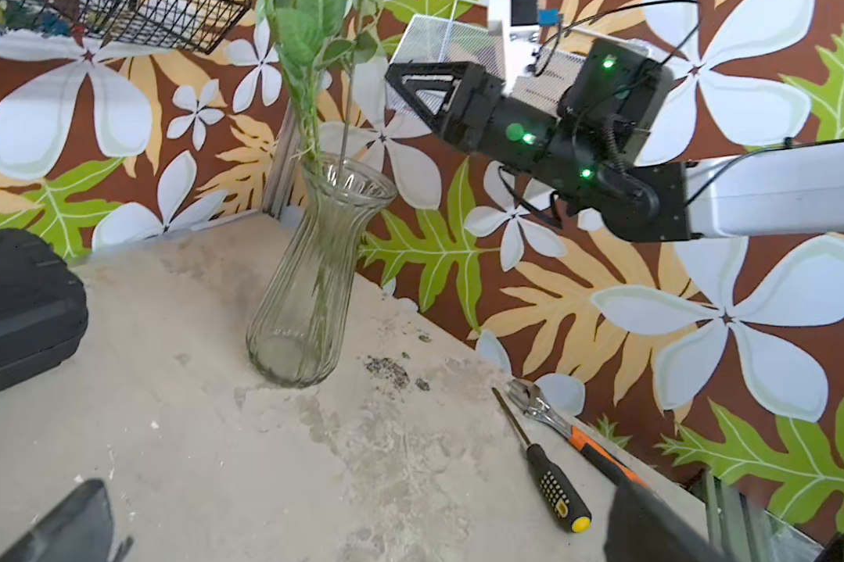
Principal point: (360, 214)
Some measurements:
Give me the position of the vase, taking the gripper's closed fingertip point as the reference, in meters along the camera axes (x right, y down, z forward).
(-0.062, 0.051, 0.431)
